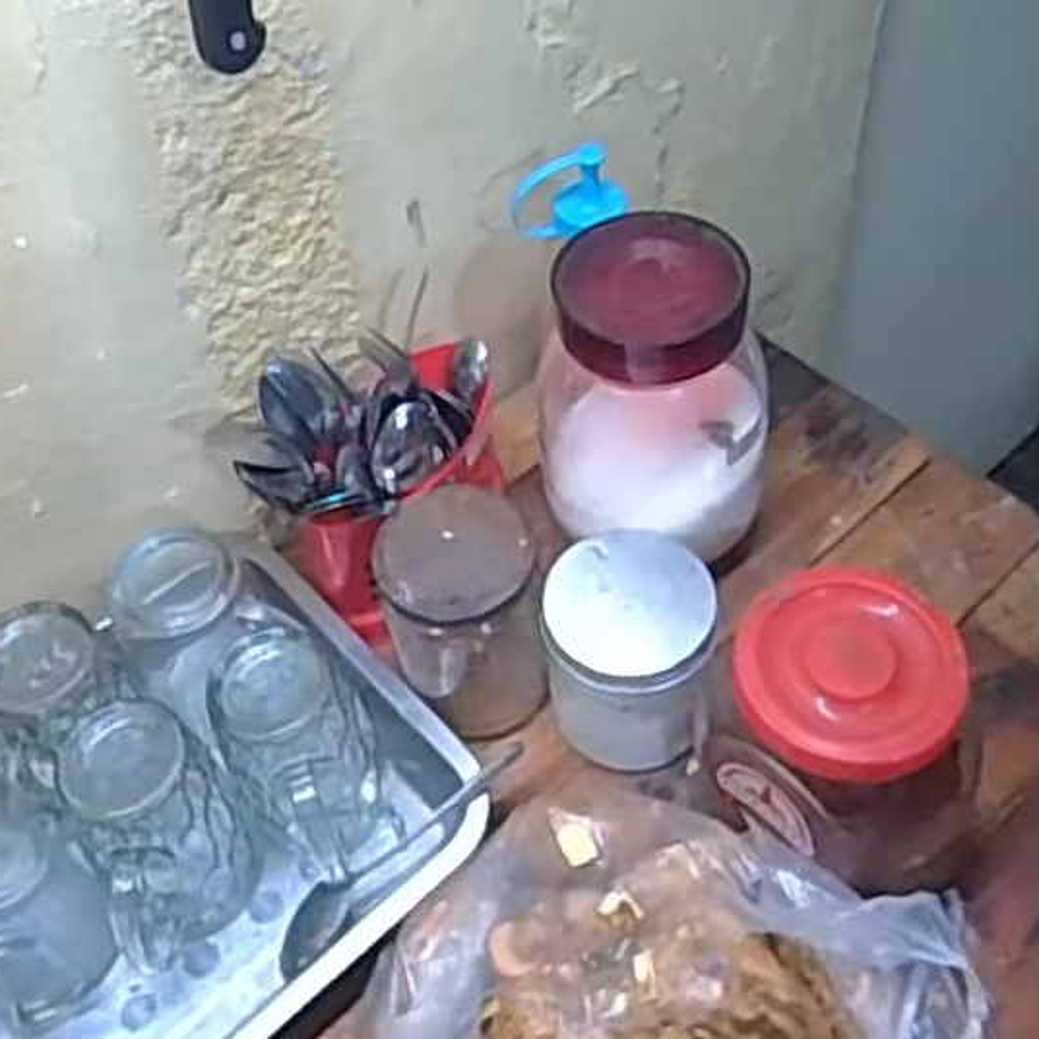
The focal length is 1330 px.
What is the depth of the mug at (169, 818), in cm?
65.0
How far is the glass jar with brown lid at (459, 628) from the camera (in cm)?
71.8
